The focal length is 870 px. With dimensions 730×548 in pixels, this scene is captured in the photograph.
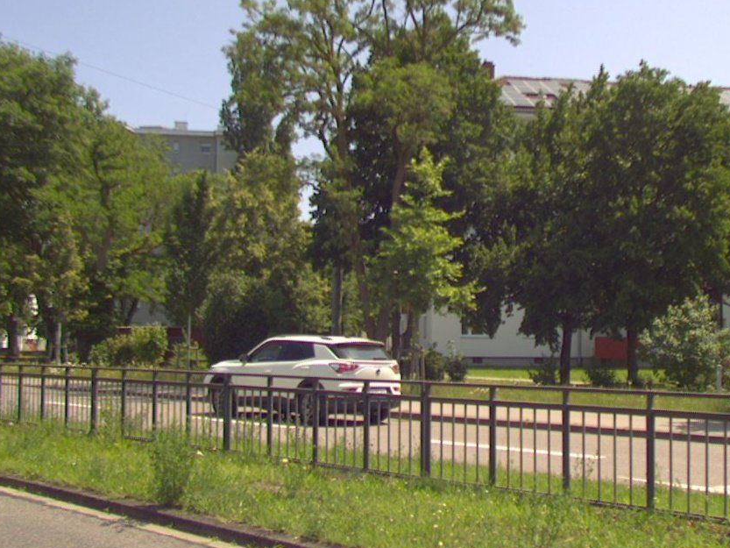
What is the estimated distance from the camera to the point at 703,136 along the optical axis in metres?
25.8

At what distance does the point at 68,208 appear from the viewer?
1642 inches

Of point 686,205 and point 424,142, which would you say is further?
point 424,142

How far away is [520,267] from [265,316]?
1018 cm

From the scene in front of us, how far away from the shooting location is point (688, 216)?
80.4ft

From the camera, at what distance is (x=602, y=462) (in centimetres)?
1077

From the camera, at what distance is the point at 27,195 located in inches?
1749

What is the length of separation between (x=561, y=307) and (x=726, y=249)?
4.97 metres

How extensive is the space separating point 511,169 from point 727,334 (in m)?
12.2

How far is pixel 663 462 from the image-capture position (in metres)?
11.0

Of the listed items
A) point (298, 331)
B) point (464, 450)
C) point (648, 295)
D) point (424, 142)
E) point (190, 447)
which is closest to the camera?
point (190, 447)

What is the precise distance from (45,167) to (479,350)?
24.5m

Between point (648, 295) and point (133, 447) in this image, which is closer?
point (133, 447)

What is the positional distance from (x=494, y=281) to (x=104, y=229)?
24.5 meters

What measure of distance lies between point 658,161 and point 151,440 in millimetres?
20787

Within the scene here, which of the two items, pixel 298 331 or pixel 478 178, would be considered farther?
pixel 298 331

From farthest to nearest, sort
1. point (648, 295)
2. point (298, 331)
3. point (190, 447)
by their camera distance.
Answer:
point (298, 331) > point (648, 295) > point (190, 447)

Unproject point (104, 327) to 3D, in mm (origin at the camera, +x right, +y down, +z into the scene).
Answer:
(-13000, 2636, 44562)

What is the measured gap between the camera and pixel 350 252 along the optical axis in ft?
108

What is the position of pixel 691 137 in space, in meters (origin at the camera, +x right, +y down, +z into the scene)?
(9.93, -4.02, 26.22)

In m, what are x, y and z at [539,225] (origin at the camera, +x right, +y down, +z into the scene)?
(6.66, -1.77, 32.92)

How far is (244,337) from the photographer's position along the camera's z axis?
108 ft

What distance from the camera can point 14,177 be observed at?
42987mm
